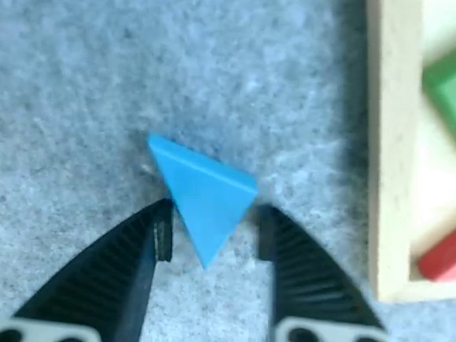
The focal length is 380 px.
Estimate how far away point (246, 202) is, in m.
0.11
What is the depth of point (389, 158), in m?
0.10
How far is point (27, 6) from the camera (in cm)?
9.4
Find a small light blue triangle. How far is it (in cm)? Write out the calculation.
Position in the image: (204, 192)
Edge pixels: (175, 202), (242, 171)
Size in pixels = sqrt((242 - 175)^2 + (202 - 171)^2) = 74 px
Real size: about 2.1 cm
Depth = focal length * real size / size in pixels = 380 * 2.1 / 74 = 10.8 cm
